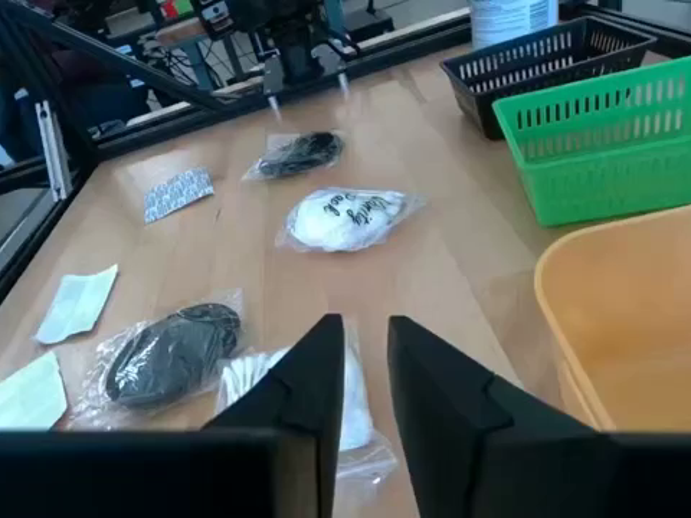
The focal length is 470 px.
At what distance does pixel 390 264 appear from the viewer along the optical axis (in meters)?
0.342

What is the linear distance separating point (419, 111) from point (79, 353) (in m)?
0.423

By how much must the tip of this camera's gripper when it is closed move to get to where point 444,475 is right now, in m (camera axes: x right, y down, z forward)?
(0.010, 0.016, -0.035)

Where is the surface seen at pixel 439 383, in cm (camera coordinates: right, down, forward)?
(1.5, 2.0, 7.5)

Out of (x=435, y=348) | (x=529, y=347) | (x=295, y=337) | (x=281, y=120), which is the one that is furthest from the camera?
(x=281, y=120)

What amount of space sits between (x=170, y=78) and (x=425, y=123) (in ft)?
1.322

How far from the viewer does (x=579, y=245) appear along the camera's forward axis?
0.199m

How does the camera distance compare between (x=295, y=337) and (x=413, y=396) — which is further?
(x=295, y=337)

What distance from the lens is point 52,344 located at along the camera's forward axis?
374 mm

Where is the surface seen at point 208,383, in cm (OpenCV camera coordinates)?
(-8.8, 7.9, 29.5)

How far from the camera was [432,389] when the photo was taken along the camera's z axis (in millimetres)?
78

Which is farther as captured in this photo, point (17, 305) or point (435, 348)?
point (17, 305)

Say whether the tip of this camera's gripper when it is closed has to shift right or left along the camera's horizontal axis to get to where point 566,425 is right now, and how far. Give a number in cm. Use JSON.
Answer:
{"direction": "right", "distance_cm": 2.3}

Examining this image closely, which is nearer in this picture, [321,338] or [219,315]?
[321,338]

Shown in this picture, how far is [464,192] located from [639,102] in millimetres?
145

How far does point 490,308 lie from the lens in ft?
0.938

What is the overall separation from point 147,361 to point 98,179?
45.5cm

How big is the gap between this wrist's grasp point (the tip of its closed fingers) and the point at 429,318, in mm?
189

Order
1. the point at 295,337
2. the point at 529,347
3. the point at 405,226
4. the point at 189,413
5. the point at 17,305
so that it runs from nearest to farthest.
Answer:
the point at 529,347, the point at 189,413, the point at 295,337, the point at 405,226, the point at 17,305

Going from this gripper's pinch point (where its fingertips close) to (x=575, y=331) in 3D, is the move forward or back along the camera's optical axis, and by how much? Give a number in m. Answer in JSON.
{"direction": "forward", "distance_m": 0.112}

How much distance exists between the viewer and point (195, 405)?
11.23 inches

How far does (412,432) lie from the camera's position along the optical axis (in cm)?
8.9

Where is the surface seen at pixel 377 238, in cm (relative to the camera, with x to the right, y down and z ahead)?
(2.5, -1.6, 36.2)

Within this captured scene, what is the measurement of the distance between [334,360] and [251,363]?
0.231 metres

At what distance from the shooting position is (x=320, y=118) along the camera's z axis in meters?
0.604

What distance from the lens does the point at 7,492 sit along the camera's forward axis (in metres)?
0.033

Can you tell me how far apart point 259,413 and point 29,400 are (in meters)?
0.352
